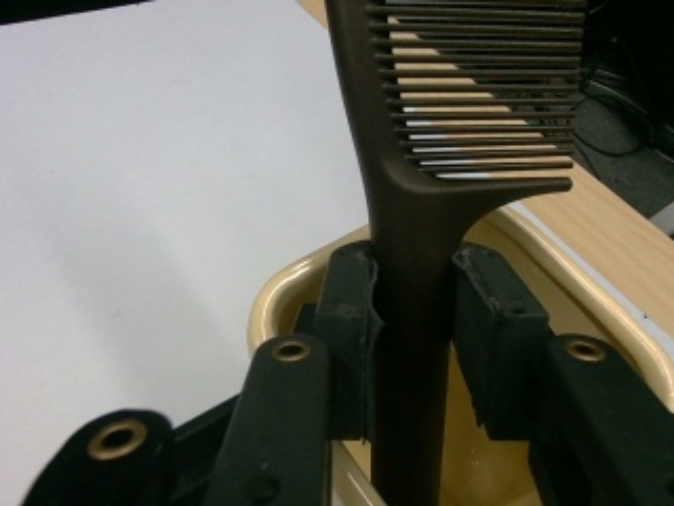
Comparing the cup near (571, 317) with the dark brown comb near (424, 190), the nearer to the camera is the dark brown comb.
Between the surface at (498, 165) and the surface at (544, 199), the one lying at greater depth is the surface at (544, 199).
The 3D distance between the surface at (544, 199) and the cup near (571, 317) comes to 22 cm.
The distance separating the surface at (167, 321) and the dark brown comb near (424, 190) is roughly 16 cm.
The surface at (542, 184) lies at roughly 9 cm from the camera.
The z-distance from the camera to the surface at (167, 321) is 22 cm.
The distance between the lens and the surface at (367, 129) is 9 cm.
